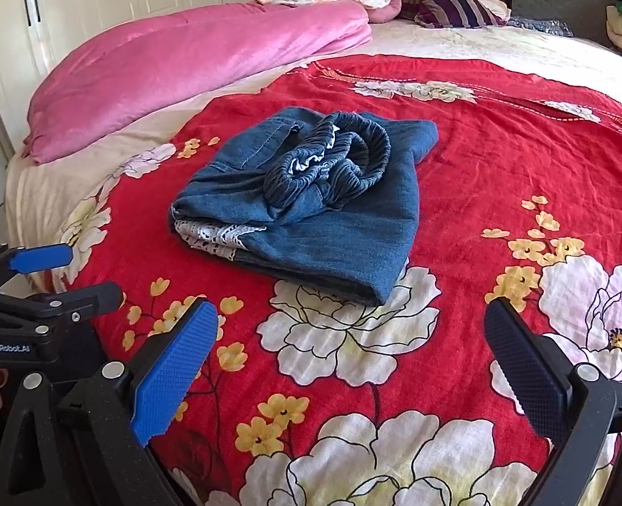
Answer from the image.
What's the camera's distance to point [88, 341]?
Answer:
0.244 m
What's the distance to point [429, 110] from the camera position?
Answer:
0.384 m
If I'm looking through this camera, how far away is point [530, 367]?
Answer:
0.071 m
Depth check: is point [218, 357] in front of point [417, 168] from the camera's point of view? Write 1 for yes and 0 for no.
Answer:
1
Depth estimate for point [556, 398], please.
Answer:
0.056 m
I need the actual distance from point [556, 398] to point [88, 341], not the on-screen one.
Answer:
0.323 m
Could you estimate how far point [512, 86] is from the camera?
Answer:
0.466 m
